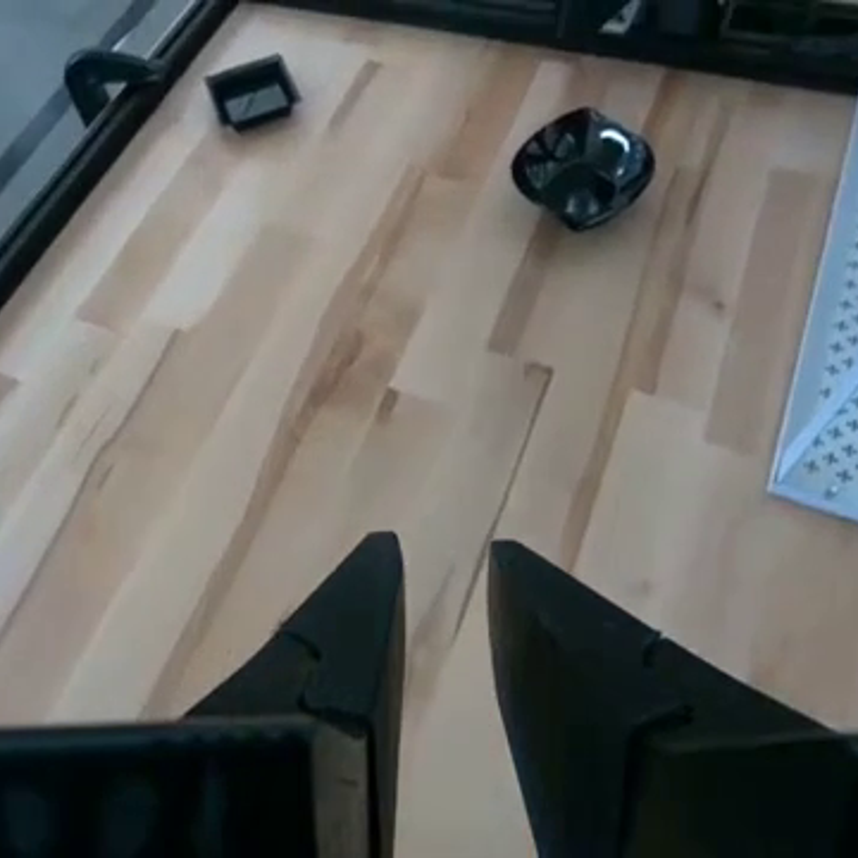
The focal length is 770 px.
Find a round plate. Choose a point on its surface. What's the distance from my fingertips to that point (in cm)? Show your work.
Where the fingertips would meet: pixel (452, 570), depth ≈ 11.0 cm
Round plate: pixel (582, 165), depth ≈ 48.7 cm
Forward = object depth − fingertip depth = 48.7 − 11.0 = 37.7 cm
Right of the fingertips ≈ 11.8 cm
Down from the fingertips ≈ -19.0 cm
Straight-line distance = √(forward² + right² + down²) = √(37.7² + 11.8² + (-19.0)²) = 43.8 cm
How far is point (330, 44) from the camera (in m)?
0.614
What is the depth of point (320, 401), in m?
0.455
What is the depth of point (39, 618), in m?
0.409
